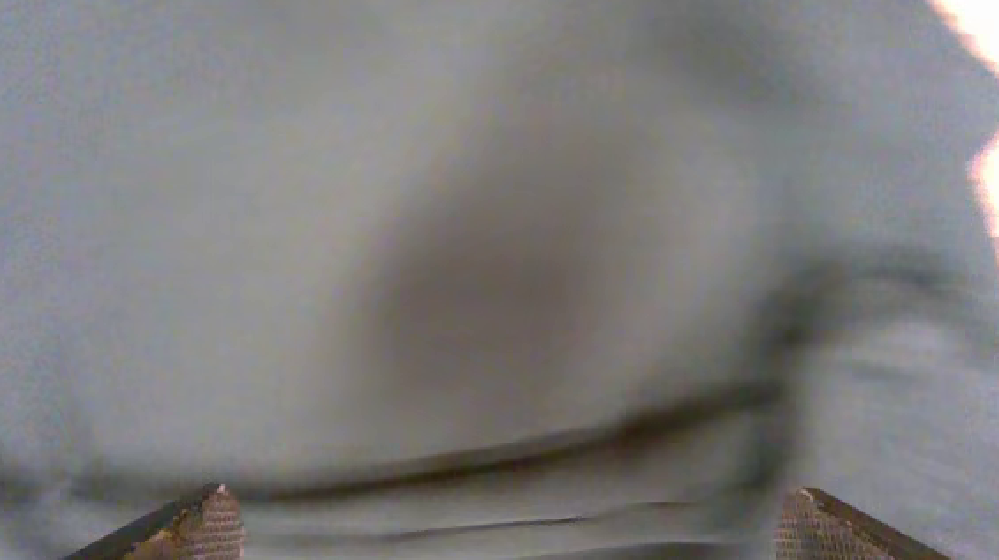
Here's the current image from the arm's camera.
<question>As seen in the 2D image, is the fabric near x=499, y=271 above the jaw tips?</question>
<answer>yes</answer>
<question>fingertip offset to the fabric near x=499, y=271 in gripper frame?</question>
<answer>3 mm to the left; 0 mm up; 113 mm forward</answer>
